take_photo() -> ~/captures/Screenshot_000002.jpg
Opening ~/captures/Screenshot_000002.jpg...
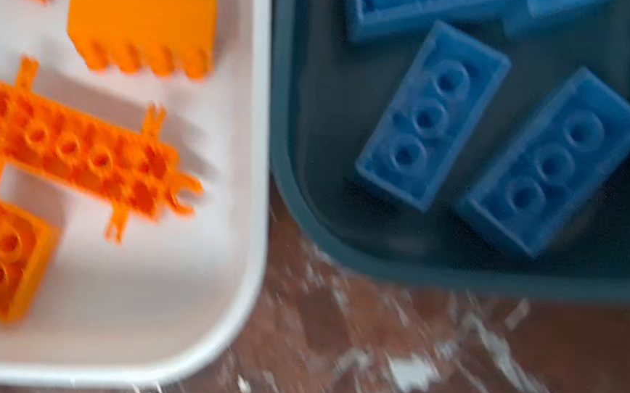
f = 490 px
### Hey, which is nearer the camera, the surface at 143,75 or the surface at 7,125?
the surface at 7,125

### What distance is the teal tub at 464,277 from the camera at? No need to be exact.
183 millimeters

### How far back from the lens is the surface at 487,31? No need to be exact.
266 millimeters

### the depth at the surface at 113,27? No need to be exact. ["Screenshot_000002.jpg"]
210 millimeters

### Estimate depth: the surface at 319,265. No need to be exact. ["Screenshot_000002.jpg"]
245 millimeters

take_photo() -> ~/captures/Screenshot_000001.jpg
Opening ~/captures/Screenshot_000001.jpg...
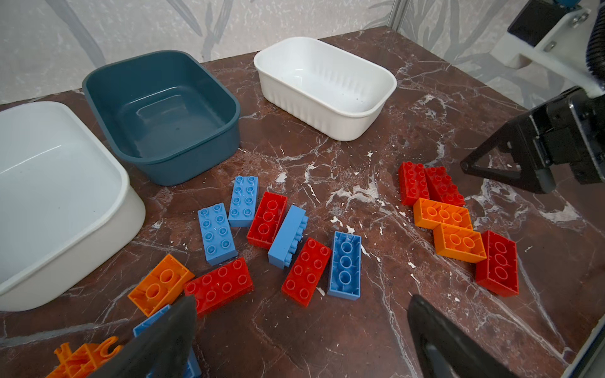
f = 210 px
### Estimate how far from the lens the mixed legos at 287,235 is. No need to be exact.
241 millimeters

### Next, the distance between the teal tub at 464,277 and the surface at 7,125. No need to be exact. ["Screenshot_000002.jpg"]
196 millimeters

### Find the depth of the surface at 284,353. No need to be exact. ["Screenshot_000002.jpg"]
236 millimeters

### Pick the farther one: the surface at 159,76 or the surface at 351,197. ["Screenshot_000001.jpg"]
the surface at 159,76

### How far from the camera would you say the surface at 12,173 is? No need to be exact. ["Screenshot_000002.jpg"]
223 millimeters

